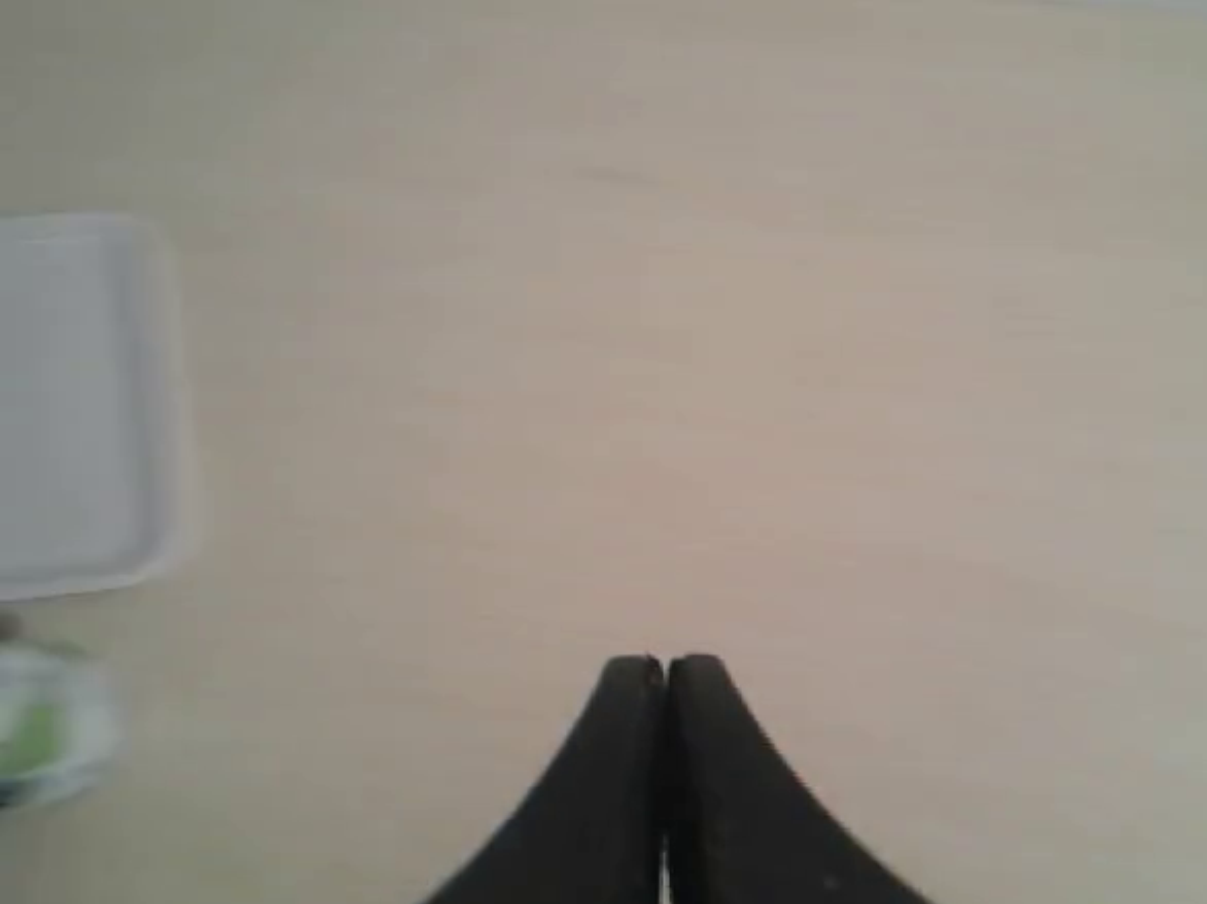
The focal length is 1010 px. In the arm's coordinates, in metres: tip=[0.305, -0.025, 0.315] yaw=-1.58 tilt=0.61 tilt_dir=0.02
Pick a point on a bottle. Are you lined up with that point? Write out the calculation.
Bottle: pixel (48, 746)
Spot straight below the gripper: (655, 721)
Error right in the picture ≈ -0.232 m
Error up in the picture ≈ -0.011 m
Picture right, in the arm's axes = (cos(yaw), sin(yaw)) = (cos(-1.58), sin(-1.58)) = (-0.009, -1.000)
Picture up, in the arm's axes = (-sin(yaw), cos(yaw)) = (1.000, -0.009)
Move = error right × picture right + error up × picture up = -0.232 × (-0.009, -1.000) + (-0.011) × (1.000, -0.009) = (-0.009, 0.232) m
Goal = tip + move = (0.305, -0.025) + (-0.009, 0.232) = (0.296, 0.207) m
Distance to move = √((-0.009)² + 0.232²) = 0.232 m
Lined up (within 0.02 m)? 0.232 ≥ 0.02, so no
